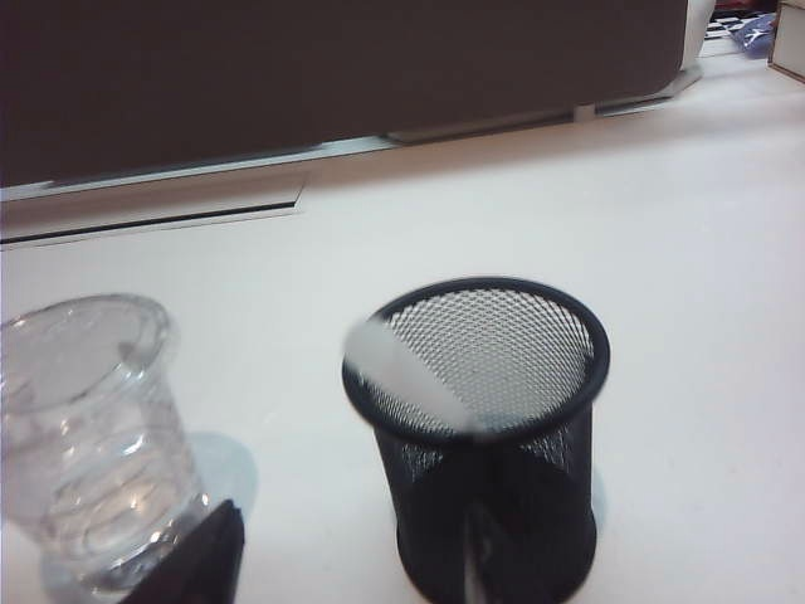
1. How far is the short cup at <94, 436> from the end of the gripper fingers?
Approximately 136 millimetres.
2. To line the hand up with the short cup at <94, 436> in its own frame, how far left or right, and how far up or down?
97 millimetres left, 57 millimetres down.
